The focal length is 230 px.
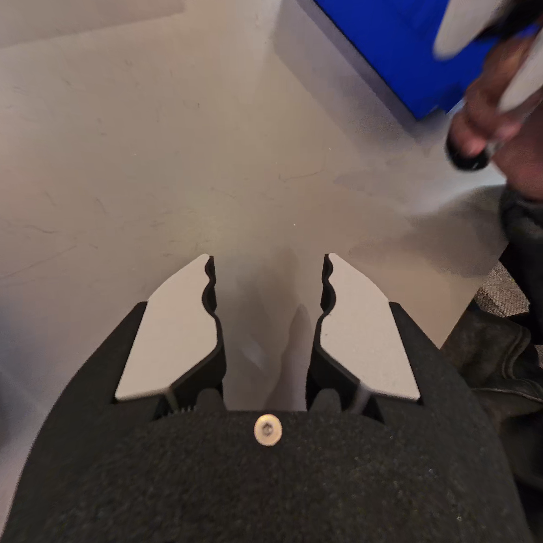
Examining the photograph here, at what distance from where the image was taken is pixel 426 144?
0.28 m

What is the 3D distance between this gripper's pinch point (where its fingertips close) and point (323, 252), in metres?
0.08

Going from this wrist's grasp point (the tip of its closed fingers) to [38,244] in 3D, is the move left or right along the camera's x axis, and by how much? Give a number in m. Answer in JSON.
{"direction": "left", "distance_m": 0.151}

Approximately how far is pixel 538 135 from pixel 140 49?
13.62 inches

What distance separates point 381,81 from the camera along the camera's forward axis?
293 millimetres

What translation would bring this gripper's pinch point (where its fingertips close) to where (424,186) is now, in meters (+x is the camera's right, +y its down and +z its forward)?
(0.176, -0.088, 0.117)

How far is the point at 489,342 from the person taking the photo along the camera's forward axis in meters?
0.29

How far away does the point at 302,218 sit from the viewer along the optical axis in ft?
0.68

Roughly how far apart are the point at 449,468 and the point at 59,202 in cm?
23.3

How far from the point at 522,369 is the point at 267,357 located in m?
0.36

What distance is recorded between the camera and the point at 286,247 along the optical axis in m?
0.20

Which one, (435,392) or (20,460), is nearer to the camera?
(435,392)

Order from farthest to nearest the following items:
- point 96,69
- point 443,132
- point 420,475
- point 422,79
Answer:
1. point 443,132
2. point 422,79
3. point 96,69
4. point 420,475

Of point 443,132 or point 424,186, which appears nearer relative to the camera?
point 424,186

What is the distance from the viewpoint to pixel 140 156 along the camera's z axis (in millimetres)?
183

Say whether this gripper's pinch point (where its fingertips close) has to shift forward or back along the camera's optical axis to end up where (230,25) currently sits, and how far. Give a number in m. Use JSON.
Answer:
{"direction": "forward", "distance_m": 0.106}

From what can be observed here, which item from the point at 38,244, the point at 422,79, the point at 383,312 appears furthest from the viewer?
the point at 422,79

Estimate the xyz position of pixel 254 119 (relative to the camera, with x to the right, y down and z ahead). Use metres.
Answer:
(-0.017, -0.149, 0.223)

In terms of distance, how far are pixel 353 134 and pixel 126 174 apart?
0.23 meters

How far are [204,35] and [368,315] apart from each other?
1.045 ft

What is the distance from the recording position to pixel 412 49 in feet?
0.83

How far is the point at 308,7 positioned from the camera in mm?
294

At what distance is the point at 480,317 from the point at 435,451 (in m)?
0.35

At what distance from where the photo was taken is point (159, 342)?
0.07 m

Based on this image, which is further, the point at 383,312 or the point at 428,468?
the point at 383,312

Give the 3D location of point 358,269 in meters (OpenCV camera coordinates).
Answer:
(0.079, -0.002, 0.208)

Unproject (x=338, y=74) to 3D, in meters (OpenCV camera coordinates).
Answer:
(0.081, -0.237, 0.274)
